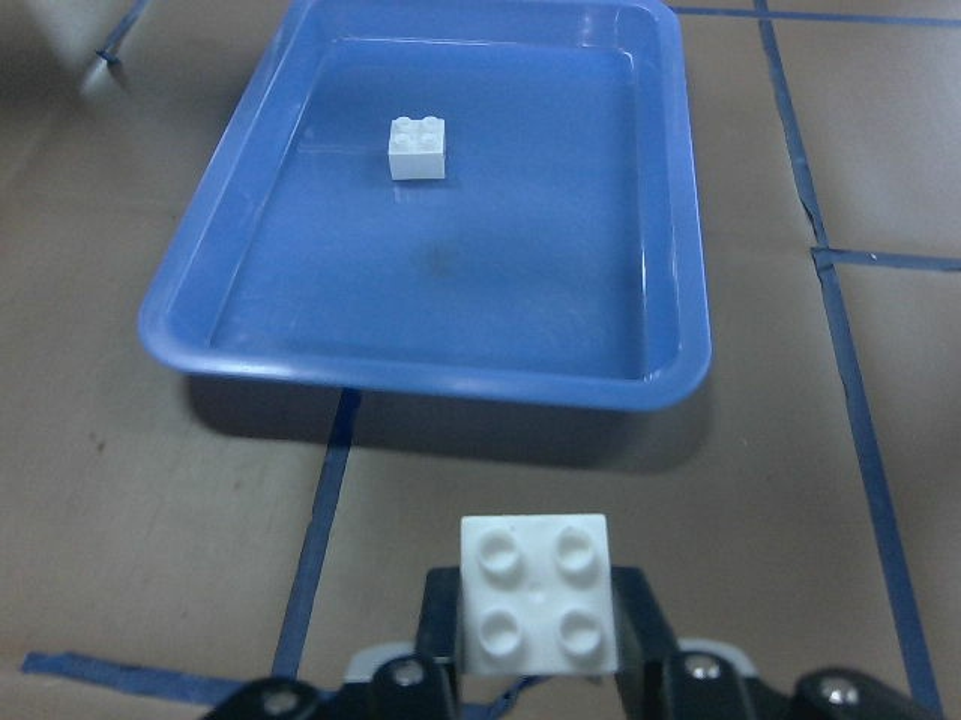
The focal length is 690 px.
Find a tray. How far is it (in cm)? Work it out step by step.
Position in the image: (535, 276)
Opposite edges: (191, 205), (695, 205)
Apparent span = 695 - 191 = 504 px
Actual span ≈ 26.4 cm
Depth = focal length · actual span / apparent span = 690 · 26.4 / 504 = 36.1 cm
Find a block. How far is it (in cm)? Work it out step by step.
Position in the image: (535, 570)
Opposite edges: (537, 516), (540, 674)
Apparent span = √((540 - 537)² + (674 - 516)²) = 158 px
Actual span ≈ 3.1 cm
Depth = focal length · actual span / apparent span = 690 · 3.1 / 158 = 13.5 cm
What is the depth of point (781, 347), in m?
0.345
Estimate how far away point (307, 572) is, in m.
0.282
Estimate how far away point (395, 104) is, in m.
0.462
